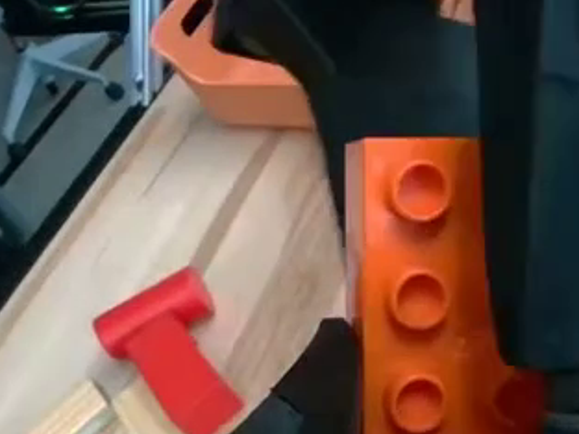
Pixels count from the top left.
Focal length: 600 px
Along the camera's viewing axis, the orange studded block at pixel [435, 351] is 8.9 centimetres out.
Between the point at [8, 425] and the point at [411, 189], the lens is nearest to the point at [411, 189].
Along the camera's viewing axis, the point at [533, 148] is 6.8 centimetres out.
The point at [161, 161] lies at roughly 46.2 centimetres from the camera.
